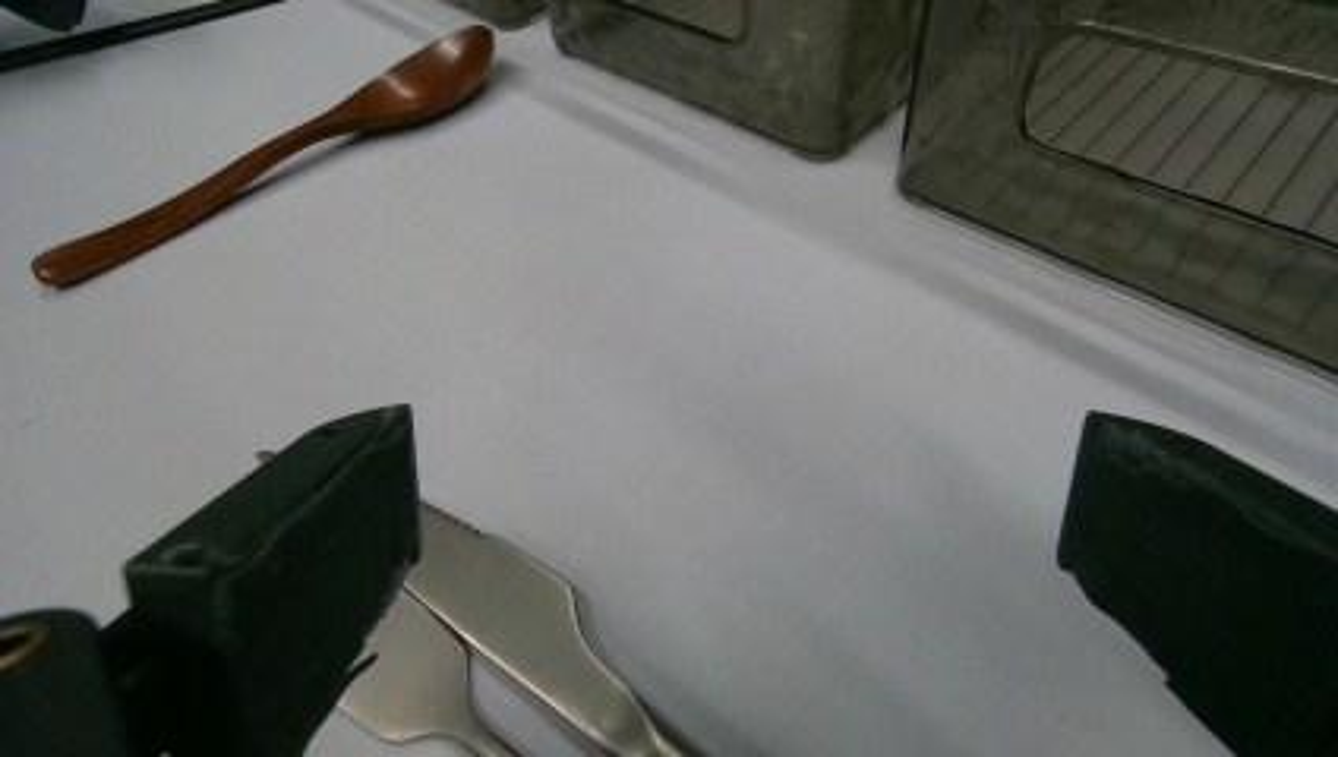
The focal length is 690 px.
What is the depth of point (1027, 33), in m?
0.16
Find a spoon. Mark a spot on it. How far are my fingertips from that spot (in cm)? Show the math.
Where the fingertips would meet: pixel (722, 418), depth: about 11.2 cm
Spoon: pixel (411, 96), depth: about 26.4 cm
Forward = object depth - fingertip depth = 26.4 - 11.2 = 15.2 cm
Right of the fingertips: about -10.8 cm
Down from the fingertips: about -11.6 cm
Distance = sqrt(forward^2 + right^2 + down^2) = sqrt(15.2^2 + (-10.8)^2 + (-11.6)^2) = 22.0 cm
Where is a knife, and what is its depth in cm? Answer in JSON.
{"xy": [490, 591], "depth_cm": 14.5}
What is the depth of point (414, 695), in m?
0.13
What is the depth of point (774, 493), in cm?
15.5
